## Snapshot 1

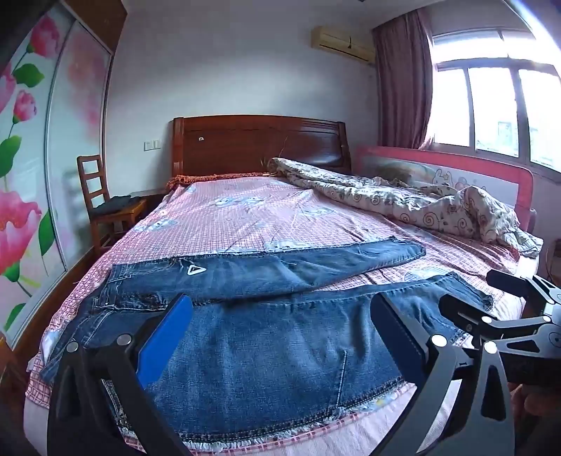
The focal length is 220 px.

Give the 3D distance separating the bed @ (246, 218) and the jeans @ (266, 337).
23.1 inches
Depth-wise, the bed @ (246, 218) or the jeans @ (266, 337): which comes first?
the jeans
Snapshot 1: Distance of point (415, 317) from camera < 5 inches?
no
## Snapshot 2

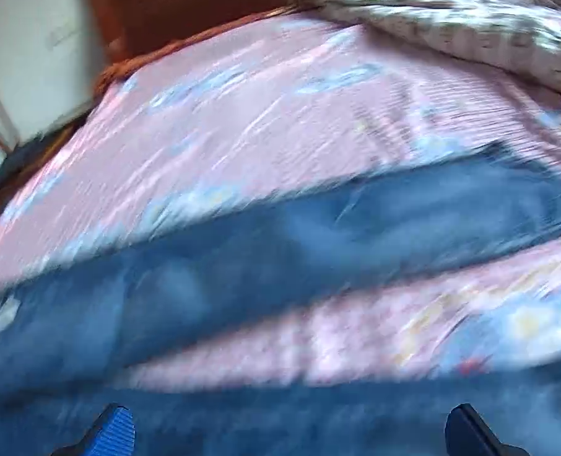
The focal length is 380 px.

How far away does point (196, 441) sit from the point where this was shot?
7.4 inches
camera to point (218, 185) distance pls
17.1 inches
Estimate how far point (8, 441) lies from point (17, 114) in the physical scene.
86.8 inches
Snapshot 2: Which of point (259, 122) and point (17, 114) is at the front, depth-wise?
point (259, 122)
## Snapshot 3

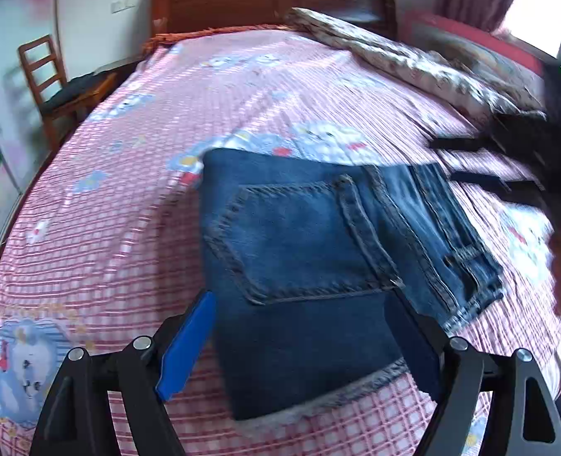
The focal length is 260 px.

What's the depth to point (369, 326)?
6.2 inches
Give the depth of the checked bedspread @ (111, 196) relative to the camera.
10.9 inches
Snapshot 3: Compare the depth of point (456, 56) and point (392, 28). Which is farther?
point (392, 28)
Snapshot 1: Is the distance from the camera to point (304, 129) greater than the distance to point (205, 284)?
yes
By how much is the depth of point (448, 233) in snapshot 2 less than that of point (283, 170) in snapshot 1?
53.6 inches
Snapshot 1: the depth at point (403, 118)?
75.3 inches
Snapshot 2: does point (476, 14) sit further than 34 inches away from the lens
no
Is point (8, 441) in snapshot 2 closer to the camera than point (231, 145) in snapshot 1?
yes
